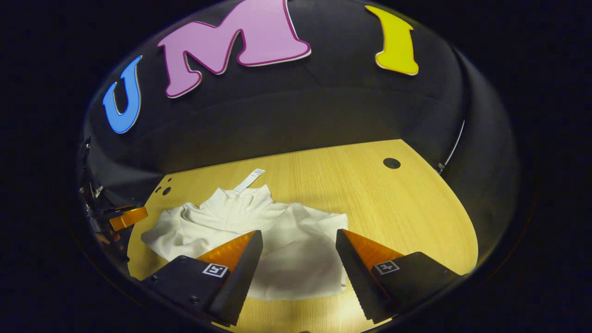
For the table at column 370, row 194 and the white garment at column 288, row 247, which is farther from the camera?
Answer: the table
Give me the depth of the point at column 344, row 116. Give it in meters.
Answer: 0.411 meters
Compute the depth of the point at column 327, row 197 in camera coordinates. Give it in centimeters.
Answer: 33.5 centimeters
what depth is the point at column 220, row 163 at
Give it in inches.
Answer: 20.6 inches
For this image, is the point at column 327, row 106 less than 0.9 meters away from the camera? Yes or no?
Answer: yes
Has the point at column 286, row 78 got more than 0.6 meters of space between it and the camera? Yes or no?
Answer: no
